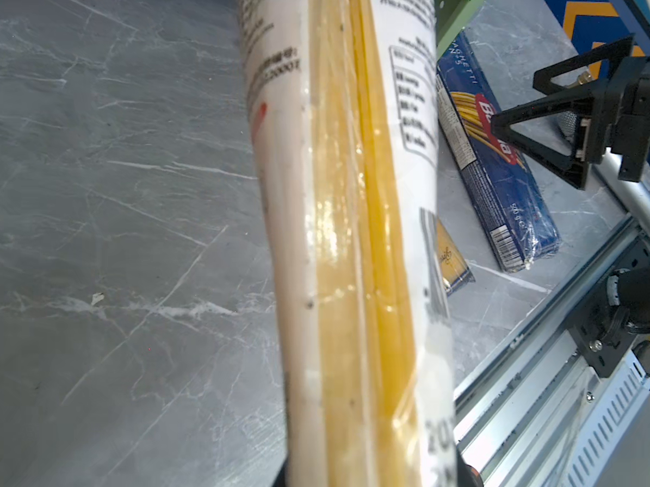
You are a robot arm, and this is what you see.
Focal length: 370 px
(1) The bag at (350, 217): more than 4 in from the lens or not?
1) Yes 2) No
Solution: 2
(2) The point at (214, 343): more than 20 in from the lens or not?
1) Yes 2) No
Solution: 2
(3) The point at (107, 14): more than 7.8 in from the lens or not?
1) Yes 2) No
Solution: 1
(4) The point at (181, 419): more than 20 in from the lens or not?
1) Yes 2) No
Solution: 2
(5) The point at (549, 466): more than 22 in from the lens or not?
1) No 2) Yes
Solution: 1
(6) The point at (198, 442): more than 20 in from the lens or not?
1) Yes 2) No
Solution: 2
